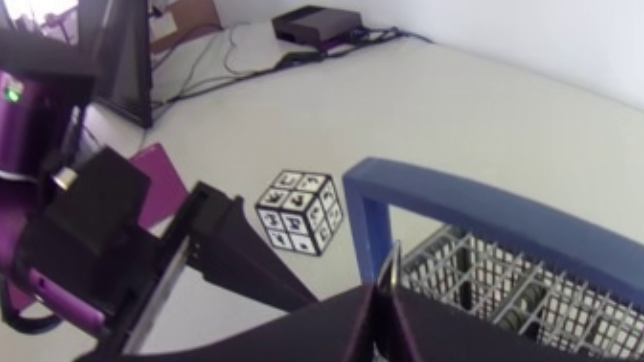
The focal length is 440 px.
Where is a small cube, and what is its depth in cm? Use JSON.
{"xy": [299, 211], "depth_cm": 40.1}
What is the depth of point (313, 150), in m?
0.593
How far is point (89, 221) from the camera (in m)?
0.130
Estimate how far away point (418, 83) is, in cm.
70.5
